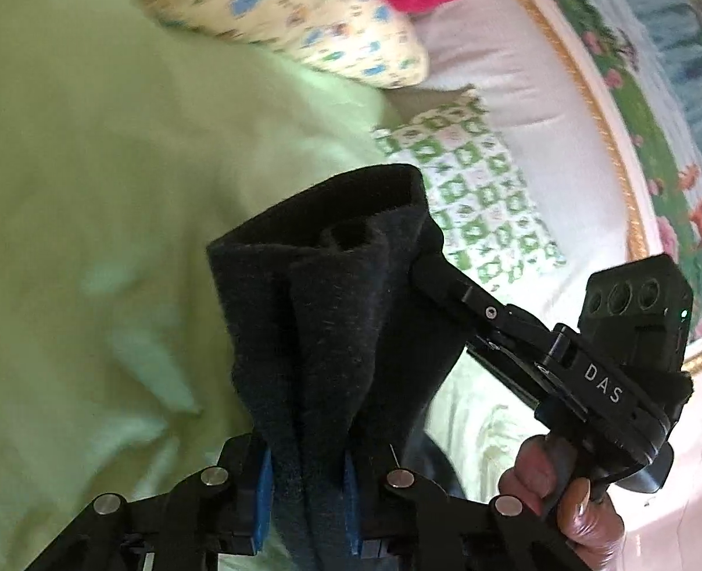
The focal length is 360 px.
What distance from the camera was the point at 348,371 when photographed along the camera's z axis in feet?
0.271

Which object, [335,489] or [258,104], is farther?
[258,104]

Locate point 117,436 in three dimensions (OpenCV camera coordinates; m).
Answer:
(-0.081, 0.052, 0.098)

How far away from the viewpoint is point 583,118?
0.561 metres

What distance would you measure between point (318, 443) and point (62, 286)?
4.10 inches

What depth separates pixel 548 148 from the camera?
0.586m

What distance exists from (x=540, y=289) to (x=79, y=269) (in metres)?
0.659

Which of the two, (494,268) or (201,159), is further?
(494,268)

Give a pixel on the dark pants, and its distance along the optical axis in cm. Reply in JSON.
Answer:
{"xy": [330, 299], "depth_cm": 7.8}

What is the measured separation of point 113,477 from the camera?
9.0 cm

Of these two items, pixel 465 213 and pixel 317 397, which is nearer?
pixel 317 397

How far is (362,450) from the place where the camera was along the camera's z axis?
0.088 meters

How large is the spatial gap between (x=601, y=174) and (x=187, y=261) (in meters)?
0.736

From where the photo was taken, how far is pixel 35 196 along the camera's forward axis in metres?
0.094

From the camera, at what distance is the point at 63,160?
107mm

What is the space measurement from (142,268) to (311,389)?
9.4cm

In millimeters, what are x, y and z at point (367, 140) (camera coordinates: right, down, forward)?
(26, -200, 466)

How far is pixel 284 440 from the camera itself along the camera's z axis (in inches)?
3.42
